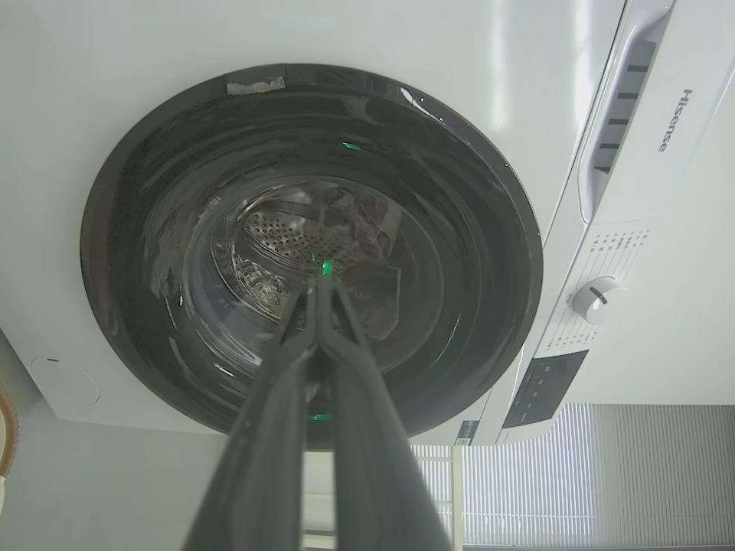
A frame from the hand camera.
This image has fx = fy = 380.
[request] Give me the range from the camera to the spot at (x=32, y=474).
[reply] The spot at (x=32, y=474) is at a depth of 564 millimeters.
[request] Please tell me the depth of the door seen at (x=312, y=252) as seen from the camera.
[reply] The door seen at (x=312, y=252) sits 483 millimeters from the camera.
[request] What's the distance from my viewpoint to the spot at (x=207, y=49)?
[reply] The camera's distance to the spot at (x=207, y=49) comes out to 304 millimeters.
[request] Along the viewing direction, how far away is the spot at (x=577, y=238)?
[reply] The spot at (x=577, y=238) lies at roughly 457 millimeters from the camera.
